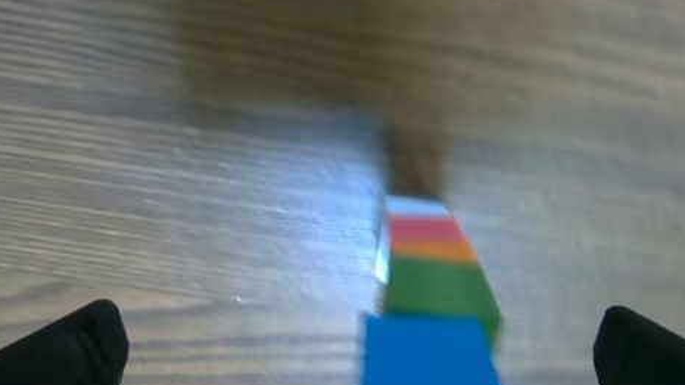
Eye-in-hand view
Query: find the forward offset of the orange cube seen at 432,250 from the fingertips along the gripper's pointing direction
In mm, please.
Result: 45 millimeters
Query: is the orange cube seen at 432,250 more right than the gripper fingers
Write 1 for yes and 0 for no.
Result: 1
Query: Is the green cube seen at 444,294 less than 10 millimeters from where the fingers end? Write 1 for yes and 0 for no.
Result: 0
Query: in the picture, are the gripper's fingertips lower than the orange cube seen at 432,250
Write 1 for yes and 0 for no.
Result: 1
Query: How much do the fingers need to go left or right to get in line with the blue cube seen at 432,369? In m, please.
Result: right: 0.015 meters
